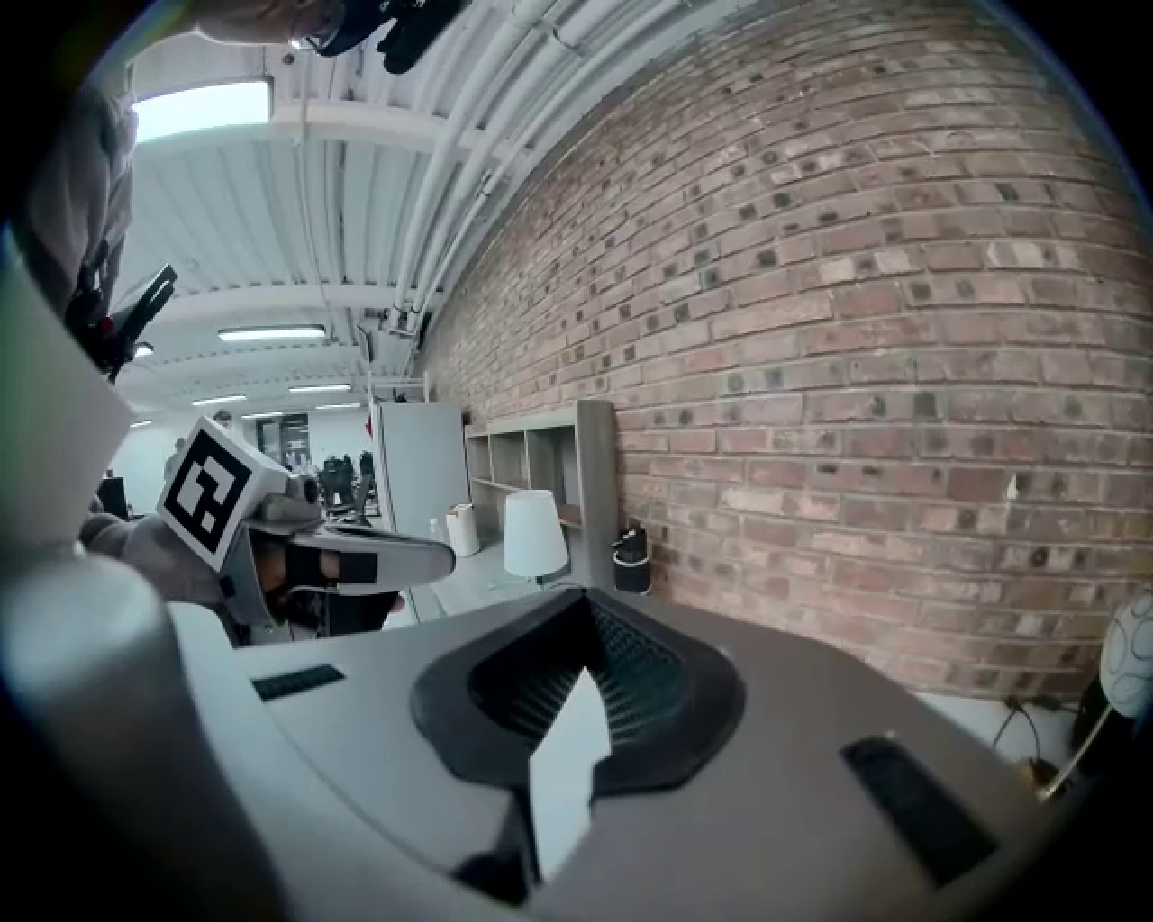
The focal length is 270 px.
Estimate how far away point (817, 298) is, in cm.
34.1
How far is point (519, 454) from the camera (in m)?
1.132
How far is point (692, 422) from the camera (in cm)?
57.0
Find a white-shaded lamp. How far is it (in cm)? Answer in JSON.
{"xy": [534, 546], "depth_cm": 59.1}
